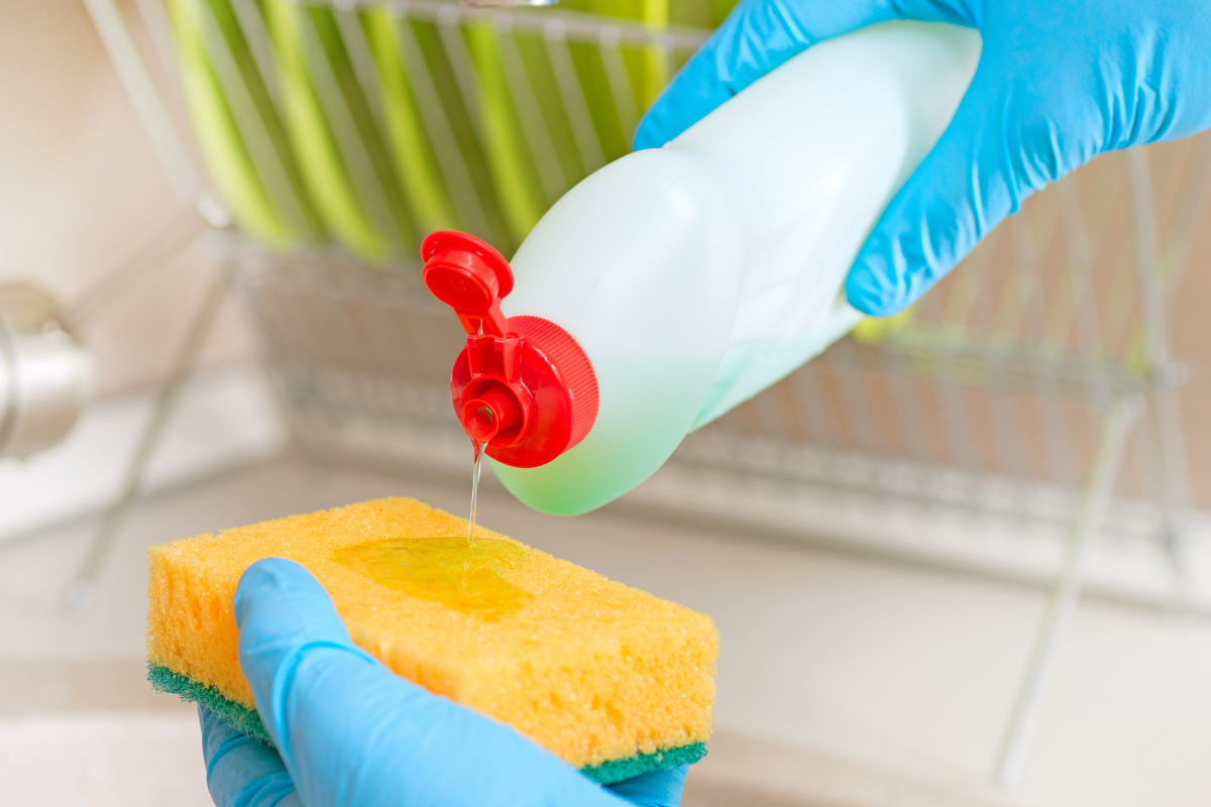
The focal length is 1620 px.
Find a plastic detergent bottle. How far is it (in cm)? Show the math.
Pixel: (688, 264)
Edges: (474, 438), (974, 31)
Size in pixels = √((974 - 474)² + (438 - 31)²) = 645 px
Physical size ≈ 12.3 cm
Distance from the camera = focal length × physical size / size in pixels = 1620 × 12.3 / 645 = 30.9 cm
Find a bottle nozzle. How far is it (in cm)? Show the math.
Pixel: (508, 359)
Edges: (442, 231), (556, 456)
Size in pixels = √((556 - 442)² + (456 - 231)²) = 252 px
Physical size ≈ 4.4 cm
Distance from the camera = focal length × physical size / size in pixels = 1620 × 4.4 / 252 = 28.3 cm
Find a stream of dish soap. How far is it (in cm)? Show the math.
Pixel: (473, 491)
Edges: (468, 546), (478, 442)
Size in pixels = √((478 - 468)² + (546 - 442)²) = 104 px
Physical size ≈ 2.1 cm
Distance from the camera = focal length × physical size / size in pixels = 1620 × 2.1 / 104 = 32.7 cm
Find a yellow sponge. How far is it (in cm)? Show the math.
Pixel: (458, 628)
Edges: (147, 556), (709, 686)
Size in pixels = √((709 - 147)² + (686 - 556)²) = 577 px
Physical size ≈ 11.0 cm
Distance from the camera = focal length × physical size / size in pixels = 1620 × 11.0 / 577 = 30.9 cm
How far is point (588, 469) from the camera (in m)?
0.306
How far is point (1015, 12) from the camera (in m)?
0.367
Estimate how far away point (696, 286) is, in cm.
30.4
